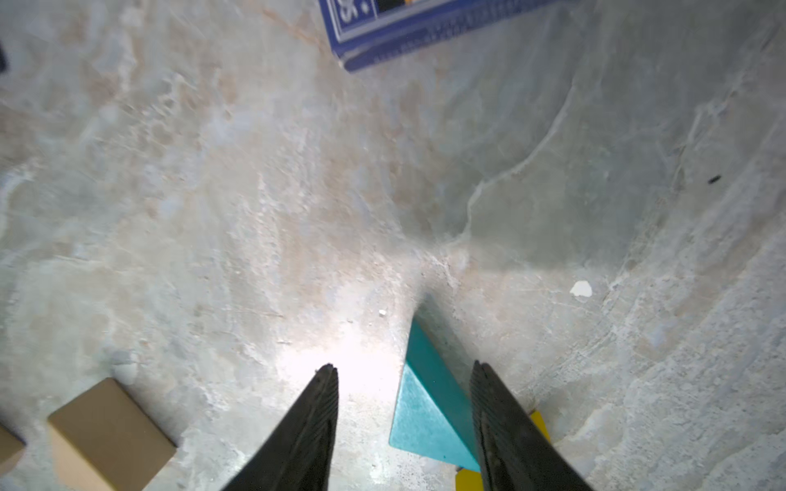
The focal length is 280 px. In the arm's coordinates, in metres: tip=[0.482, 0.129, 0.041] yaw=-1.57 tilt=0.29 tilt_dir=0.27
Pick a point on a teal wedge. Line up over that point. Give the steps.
Teal wedge: pixel (425, 408)
Where the gripper would land: (406, 355)
Error right in the image: about 0.009 m
Error up in the image: about -0.019 m
Image right, in the arm's axes = (cos(yaw), sin(yaw)) = (cos(-1.57), sin(-1.57)) = (0.001, -1.000)
Image up, in the arm's axes = (-sin(yaw), cos(yaw)) = (1.000, 0.001)
Move = error right * image right + error up * image up = 0.009 * (0.001, -1.000) + (-0.019) * (1.000, 0.001) = (-0.019, -0.009) m
New position = tip + move = (0.482, 0.129) + (-0.019, -0.009) = (0.463, 0.120) m
Length of the move = sqrt((-0.019)^2 + (-0.009)^2) = 0.021 m
Lined up already (within 0.02 m)? 0.021 >= 0.02, so no
